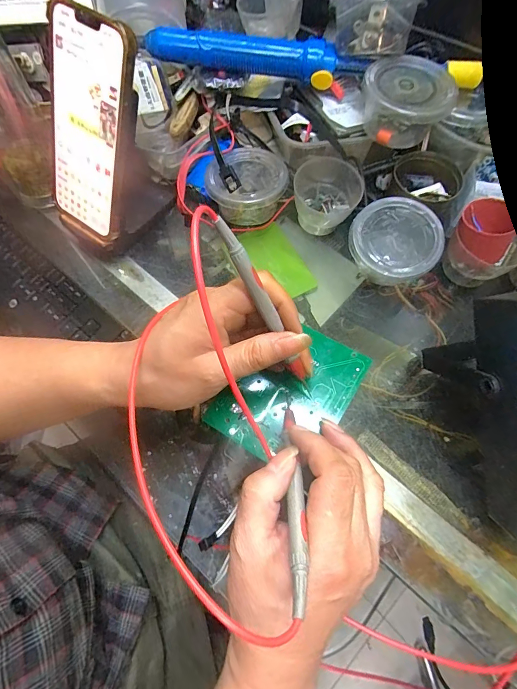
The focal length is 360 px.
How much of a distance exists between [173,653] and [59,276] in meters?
0.48

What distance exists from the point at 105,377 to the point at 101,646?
339 millimetres

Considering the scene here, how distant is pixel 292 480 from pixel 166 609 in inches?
14.62

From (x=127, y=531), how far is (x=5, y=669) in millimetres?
231

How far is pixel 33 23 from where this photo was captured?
35.2cm

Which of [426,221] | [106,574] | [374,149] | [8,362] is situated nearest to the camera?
[8,362]

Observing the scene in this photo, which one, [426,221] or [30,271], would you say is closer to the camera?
[426,221]

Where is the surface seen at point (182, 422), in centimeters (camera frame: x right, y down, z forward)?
(-8.7, 8.9, 41.6)

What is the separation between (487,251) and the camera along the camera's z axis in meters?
0.32

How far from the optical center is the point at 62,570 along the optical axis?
0.34 meters

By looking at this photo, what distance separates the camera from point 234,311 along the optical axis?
240 millimetres

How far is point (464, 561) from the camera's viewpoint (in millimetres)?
266

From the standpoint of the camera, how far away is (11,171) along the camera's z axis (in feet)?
1.18

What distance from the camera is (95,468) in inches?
19.44

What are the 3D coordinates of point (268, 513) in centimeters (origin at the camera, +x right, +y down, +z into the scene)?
(0.6, 9.9, 21.3)

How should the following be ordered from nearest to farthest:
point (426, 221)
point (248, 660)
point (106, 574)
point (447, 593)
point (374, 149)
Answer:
1. point (248, 660)
2. point (447, 593)
3. point (426, 221)
4. point (374, 149)
5. point (106, 574)

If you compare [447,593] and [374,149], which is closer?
[447,593]

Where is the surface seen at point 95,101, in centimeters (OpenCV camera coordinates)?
(-12.7, -18.9, 28.4)

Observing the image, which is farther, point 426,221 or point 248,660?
point 426,221

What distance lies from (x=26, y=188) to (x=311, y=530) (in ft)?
1.34

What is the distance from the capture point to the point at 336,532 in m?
0.20

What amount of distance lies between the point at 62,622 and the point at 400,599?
3.093 feet

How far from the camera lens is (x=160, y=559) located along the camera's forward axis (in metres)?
0.48
